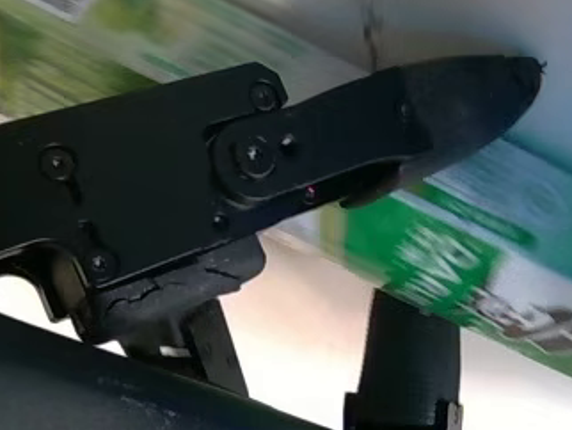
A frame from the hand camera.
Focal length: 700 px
Query: Along the viewing direction, how far away is the point at <212, 54>?
A. 12.0 centimeters
B. 24.9 centimeters
Result: A.
Query: What's the distance to the point at <38, 423> from the camera position?
A. 8.7 centimeters
B. 6.2 centimeters
Result: B.
Query: What's the depth to the point at <86, 144>?
A. 3.6 centimeters
B. 2.4 centimeters
C. 5.4 centimeters
D. 8.2 centimeters
Result: D.
Query: In the actual world, the point at <86, 144> is how far from the point at <38, 423>?
A. 3.3 centimeters
B. 1.8 centimeters
C. 1.0 centimeters
D. 6.2 centimeters
Result: A.
Query: camera to the point at <111, 406> distance pls
A. 9.6 centimeters
B. 6.7 centimeters
Result: B.
Query: Please determine how far apart the point at <212, 54> and the point at <111, 406> are.
A. 2.0 centimeters
B. 3.8 centimeters
C. 7.0 centimeters
Result: C.
